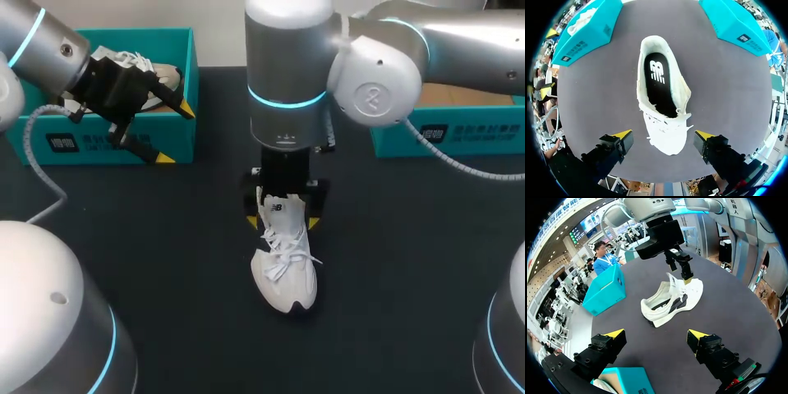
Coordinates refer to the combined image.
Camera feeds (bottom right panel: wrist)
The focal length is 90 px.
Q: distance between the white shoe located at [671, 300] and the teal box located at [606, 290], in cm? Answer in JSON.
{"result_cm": 37.6}
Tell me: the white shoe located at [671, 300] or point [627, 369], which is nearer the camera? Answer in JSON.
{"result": "point [627, 369]"}
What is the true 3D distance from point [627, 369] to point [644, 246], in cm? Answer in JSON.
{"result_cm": 31.8}
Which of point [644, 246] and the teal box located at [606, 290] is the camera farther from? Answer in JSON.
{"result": "teal box located at [606, 290]"}
